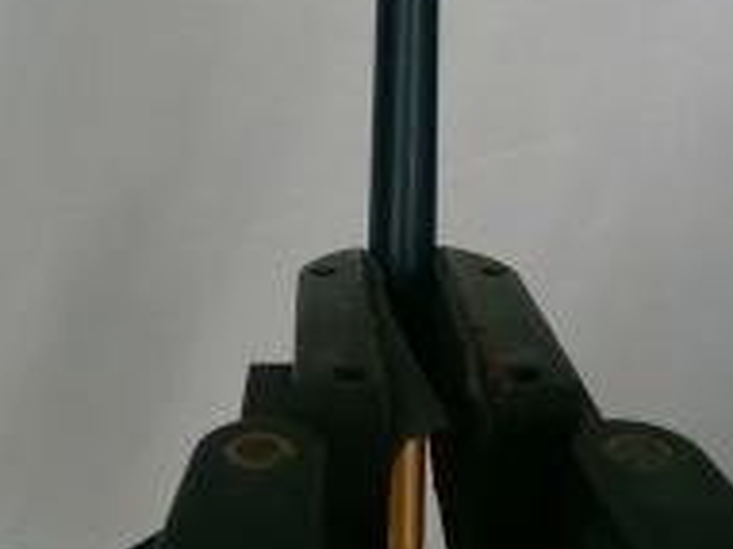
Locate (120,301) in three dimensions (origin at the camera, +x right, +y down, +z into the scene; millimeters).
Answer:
(-62, 7, 207)

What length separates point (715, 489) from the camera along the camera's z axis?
0.227 ft

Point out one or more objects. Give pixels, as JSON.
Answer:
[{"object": "thin dark brush", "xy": [408, 32]}]

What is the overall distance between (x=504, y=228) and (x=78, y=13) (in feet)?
0.379

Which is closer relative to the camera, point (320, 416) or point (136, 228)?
point (320, 416)

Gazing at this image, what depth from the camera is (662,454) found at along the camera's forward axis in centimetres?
7.4

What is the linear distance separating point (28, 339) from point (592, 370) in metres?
0.145

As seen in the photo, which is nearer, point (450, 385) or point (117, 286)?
point (450, 385)

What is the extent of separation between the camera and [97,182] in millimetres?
202

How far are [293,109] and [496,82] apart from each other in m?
0.050

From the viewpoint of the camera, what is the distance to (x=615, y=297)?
21.5cm

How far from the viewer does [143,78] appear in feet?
0.652

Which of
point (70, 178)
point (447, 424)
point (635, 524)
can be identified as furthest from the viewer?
point (70, 178)

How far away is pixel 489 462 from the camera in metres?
0.077

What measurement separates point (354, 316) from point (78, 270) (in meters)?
0.134

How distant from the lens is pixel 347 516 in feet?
0.254

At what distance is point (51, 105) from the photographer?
0.198 metres

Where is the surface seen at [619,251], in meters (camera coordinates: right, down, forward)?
(0.063, -0.006, 0.213)
